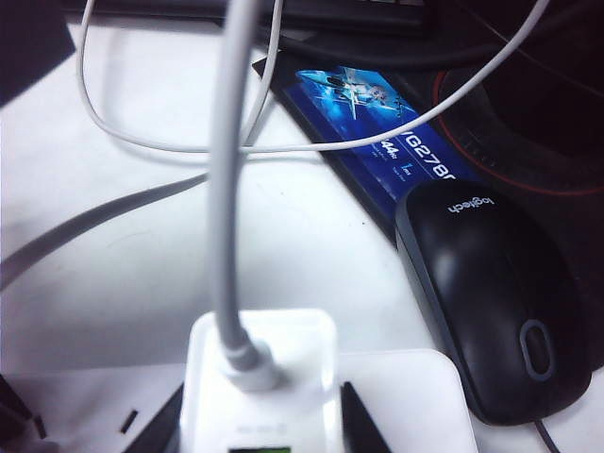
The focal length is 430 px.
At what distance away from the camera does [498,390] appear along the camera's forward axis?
14.6 cm

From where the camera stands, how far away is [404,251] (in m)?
0.177

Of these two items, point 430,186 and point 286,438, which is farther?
point 430,186

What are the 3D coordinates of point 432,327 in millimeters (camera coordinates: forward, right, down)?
(167, 49, 40)

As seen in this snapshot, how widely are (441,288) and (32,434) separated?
14.5 cm

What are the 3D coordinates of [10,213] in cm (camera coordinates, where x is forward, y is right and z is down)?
(19.4, -13.4, -0.5)

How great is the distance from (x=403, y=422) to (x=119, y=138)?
181 millimetres

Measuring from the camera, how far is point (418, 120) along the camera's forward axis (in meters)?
0.204

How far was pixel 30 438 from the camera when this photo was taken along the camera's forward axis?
0.446ft

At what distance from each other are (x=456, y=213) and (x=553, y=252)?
41 millimetres

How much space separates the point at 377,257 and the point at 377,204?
2.4 centimetres

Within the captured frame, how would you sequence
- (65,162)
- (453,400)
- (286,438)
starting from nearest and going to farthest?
(286,438)
(453,400)
(65,162)

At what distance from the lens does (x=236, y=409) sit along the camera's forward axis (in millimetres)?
86

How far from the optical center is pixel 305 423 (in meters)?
0.086

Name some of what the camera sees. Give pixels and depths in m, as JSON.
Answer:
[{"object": "blue box", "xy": [377, 117], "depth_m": 0.219}, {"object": "black mouse", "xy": [491, 293], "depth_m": 0.152}, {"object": "charger", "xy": [260, 373], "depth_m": 0.083}]

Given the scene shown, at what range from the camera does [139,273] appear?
0.610 feet

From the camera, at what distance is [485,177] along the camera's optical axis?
205 millimetres

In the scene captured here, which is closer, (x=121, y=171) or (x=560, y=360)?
(x=560, y=360)
